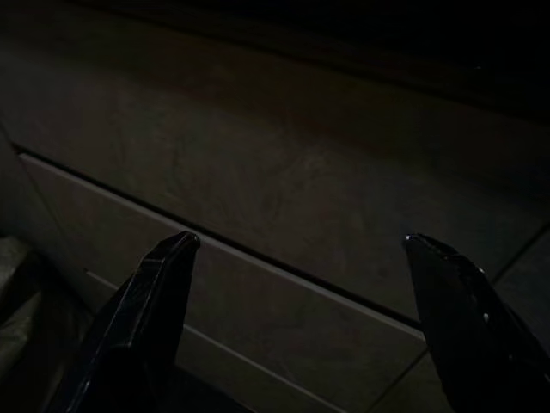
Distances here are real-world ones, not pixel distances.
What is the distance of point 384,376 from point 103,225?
0.363 meters

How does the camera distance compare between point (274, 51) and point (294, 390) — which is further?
point (294, 390)

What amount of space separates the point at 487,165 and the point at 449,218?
41 millimetres

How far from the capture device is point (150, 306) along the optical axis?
73 millimetres

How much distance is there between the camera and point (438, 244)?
95 millimetres

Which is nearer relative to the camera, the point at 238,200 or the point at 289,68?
the point at 289,68

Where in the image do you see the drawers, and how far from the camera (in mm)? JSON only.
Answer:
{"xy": [284, 285], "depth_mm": 324}

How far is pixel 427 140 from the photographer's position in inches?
7.03

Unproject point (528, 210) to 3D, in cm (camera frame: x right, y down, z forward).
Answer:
(12.8, 0.4, 17.7)

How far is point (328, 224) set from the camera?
25.1cm

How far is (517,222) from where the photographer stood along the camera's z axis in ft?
0.603

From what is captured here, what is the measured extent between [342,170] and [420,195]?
4.8cm

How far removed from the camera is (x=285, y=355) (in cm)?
42.0

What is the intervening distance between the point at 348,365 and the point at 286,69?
0.307 metres

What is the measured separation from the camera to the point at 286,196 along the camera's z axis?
0.253 meters

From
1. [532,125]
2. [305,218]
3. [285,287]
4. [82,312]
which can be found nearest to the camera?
[532,125]

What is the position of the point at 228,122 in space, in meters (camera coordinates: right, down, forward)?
(-0.034, -0.054, 0.235)

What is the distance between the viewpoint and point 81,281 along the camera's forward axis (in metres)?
0.613
